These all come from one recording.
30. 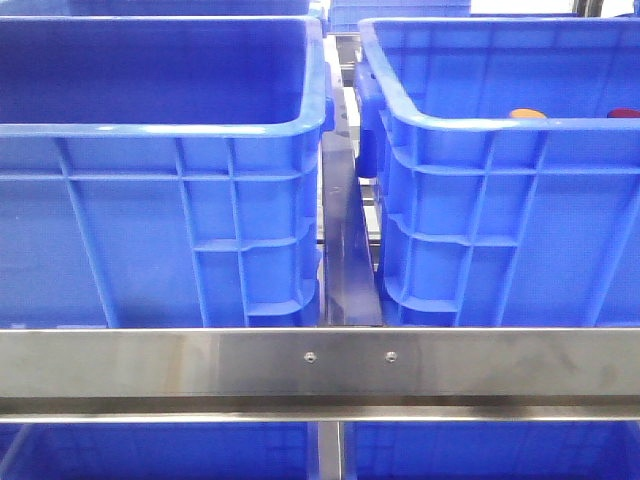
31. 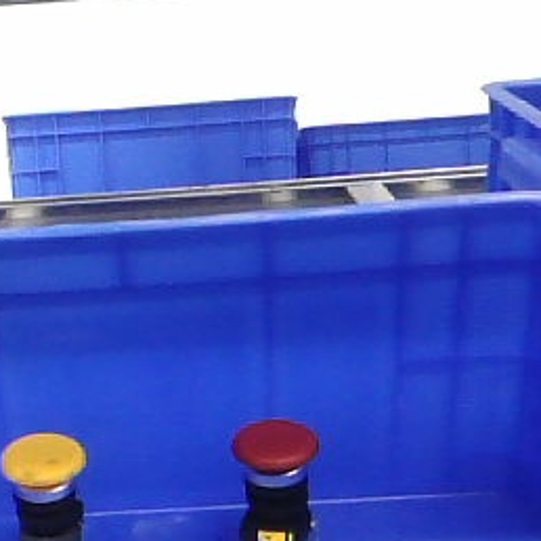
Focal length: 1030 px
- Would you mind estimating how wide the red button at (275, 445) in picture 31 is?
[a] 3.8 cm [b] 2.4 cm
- [a] 3.8 cm
